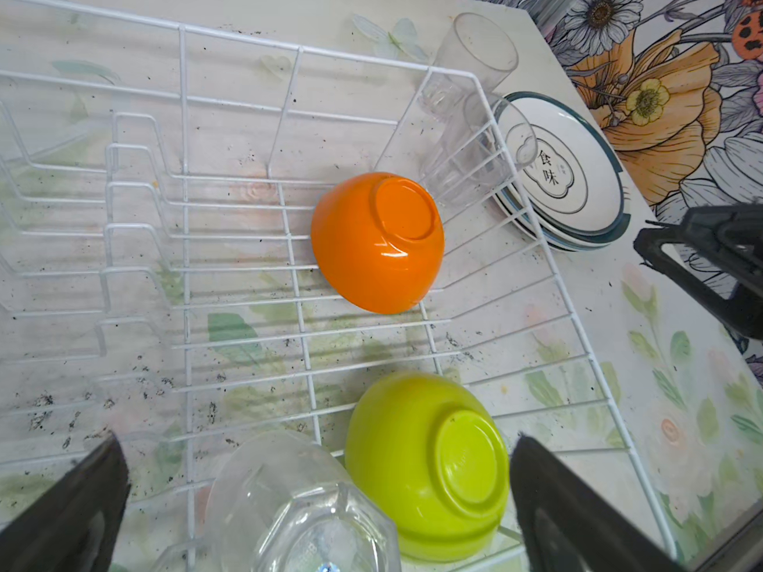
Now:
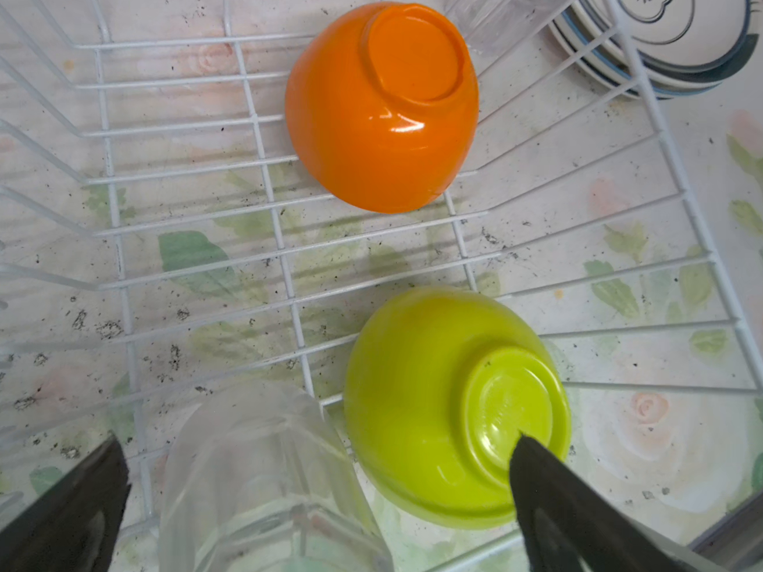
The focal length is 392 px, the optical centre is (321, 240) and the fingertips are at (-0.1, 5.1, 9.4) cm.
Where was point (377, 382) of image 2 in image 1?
[371, 438]
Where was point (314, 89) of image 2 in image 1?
[335, 222]
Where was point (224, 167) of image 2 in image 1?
[266, 269]
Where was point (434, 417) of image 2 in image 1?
[415, 462]
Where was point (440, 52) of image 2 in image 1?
[420, 209]
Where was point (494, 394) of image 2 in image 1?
[456, 448]
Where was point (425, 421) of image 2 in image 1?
[409, 466]
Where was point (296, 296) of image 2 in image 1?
[311, 369]
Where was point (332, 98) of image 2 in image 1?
[349, 230]
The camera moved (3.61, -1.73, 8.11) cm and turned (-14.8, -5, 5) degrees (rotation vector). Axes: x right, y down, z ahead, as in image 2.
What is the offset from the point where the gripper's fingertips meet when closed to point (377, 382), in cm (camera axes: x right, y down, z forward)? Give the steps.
Same point in image 1: (371, 438)
Lens distortion: small, but non-square pixels can throw off triangulation
Depth by eye ≈ 17.9 cm
Right of the camera ≈ 2.6 cm
Down from the camera ≈ 6.1 cm
Offset = (right, down, depth) - fingertips = (2.6, 6.1, 17.9) - (-0.1, 5.1, 9.4) = (2.7, 1.0, 8.5) cm
Would closing now pinch that exact spot? no
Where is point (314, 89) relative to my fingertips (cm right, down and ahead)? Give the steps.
Same point in image 1: (335, 222)
Lens distortion: small
With the camera's turn undone = (335, 222) rotated by (14.8, 5, -5) degrees = (365, 114)
Parallax in x = 365 - 314 = 51 px
Pixels from centre = 365 - 321 = 44 px
Depth = (focal length · move right - pixels from centre · move ahead) / parallax = (392 · 3.61 - 44 · 8.11) / 51 = (1415.12 - 356.84) / 51 = 1058.28 / 51 = 20.8 cm
Right of the camera ≈ -0.3 cm
Down from the camera ≈ -7.5 cm
Offset = (right, down, depth) - fingertips = (-0.3, -7.5, 20.8) - (-0.1, 5.1, 9.4) = (-0.2, -12.6, 11.4) cm
Would closing now pinch that exact spot? no
